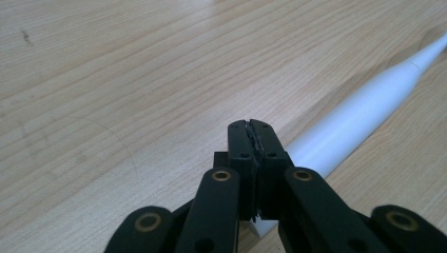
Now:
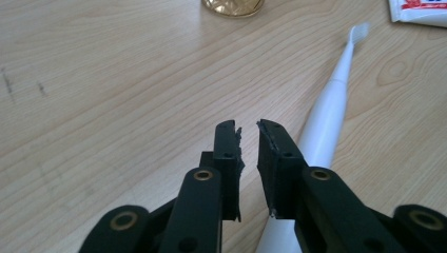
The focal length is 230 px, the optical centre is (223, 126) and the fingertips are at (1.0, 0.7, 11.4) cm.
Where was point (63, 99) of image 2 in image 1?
[52, 50]
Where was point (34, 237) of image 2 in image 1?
[12, 208]
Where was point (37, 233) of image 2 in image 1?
[16, 203]
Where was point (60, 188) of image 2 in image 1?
[46, 152]
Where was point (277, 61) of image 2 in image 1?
[305, 23]
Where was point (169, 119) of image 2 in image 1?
[177, 80]
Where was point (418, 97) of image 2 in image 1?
out of view
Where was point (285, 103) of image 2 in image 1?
[313, 69]
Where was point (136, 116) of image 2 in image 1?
[139, 74]
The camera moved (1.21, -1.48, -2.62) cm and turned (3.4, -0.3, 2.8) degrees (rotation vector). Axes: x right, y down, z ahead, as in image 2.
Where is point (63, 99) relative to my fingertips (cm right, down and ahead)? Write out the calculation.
Same point in image 1: (52, 50)
Lens distortion: small
With the camera's turn undone = (52, 50) rotated by (-3.4, 0.3, -2.8) degrees = (54, 73)
Parallax in y = 73 - 99 = -26 px
Pixels from centre = 73 - 126 = -53 px
Depth = (focal length * move down - pixels from centre * move ahead) / parallax = (230 * (-1.48) - (-53) * (-2.62)) / (-26) = (-340.4 - 138.86) / (-26) = -479.26 / (-26) = 18.4 cm
Right of the camera ≈ -13.0 cm
Down from the camera ≈ -2.2 cm
Offset = (right, down, depth) - fingertips = (-13.0, -2.2, 18.4) - (1.0, 0.7, 11.4) = (-14.0, -2.9, 7.0) cm
Between the fingers? no
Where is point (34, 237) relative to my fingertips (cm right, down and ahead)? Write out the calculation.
Same point in image 1: (12, 208)
Lens distortion: small
With the camera's turn undone = (12, 208) rotated by (-3.4, 0.3, -2.8) degrees = (14, 234)
Parallax in x = 14 - 34 = -20 px
Pixels from centre = 14 - 223 = -209 px
Depth = (focal length * move right - pixels from centre * move ahead) / parallax = (230 * 1.21 - (-209) * (-2.62)) / (-20) = (278.3 - 547.58) / (-20) = -269.28 / (-20) = 13.5 cm
Right of the camera ≈ -11.3 cm
Down from the camera ≈ 6.6 cm
Offset = (right, down, depth) - fingertips = (-11.3, 6.6, 13.5) - (1.0, 0.7, 11.4) = (-12.3, 5.9, 2.1) cm
Between the fingers? no
